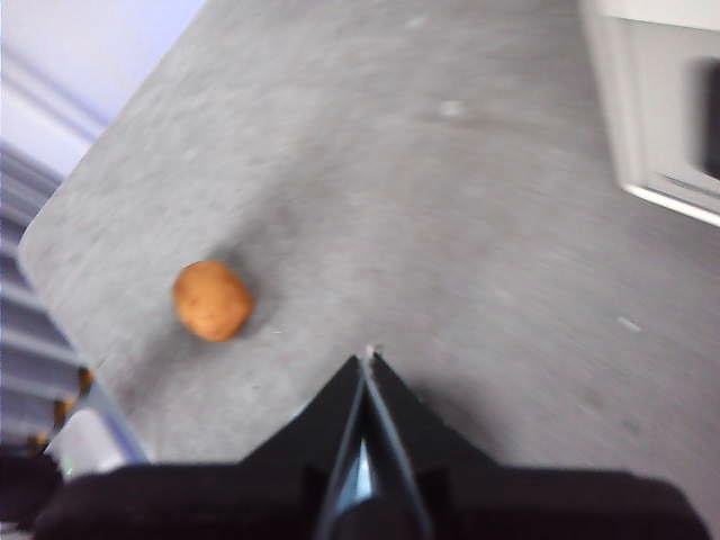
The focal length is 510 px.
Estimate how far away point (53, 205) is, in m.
0.72
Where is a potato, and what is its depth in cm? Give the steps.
Location: (214, 303)
Edges: (181, 271), (238, 328)
Size in the image = √((238 − 181)² + (328 − 271)²) = 81 px
Actual size ≈ 7.3 cm
Depth = focal length × actual size / size in the image = 510 × 7.3 / 81 = 46.0 cm
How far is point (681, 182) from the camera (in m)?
0.29
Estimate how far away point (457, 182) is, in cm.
43.0
